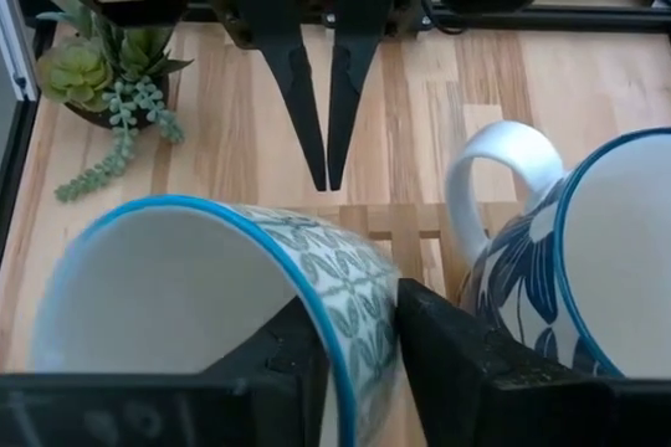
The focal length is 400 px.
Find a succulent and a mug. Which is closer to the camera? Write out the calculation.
Succulent: at (72, 67), depth ≈ 33.9 cm
Mug: at (187, 267), depth ≈ 12.0 cm
Depths: 12.0 < 33.9
Answer: mug
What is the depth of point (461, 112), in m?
0.437
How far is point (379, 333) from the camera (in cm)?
9.1
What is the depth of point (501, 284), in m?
0.137
